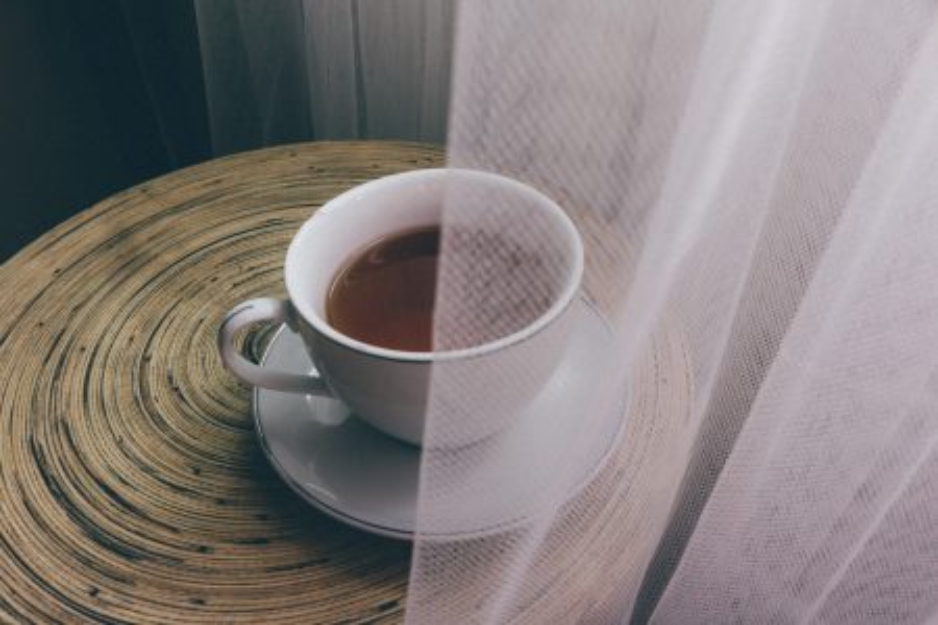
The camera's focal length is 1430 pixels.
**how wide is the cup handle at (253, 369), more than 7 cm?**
nope

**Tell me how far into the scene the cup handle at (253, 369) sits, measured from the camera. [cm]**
50.8 cm

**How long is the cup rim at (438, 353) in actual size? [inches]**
3.8 in

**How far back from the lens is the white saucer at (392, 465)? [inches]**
19.8 in

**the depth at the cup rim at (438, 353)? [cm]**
44.9 cm

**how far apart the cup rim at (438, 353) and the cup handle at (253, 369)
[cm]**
9.0 cm

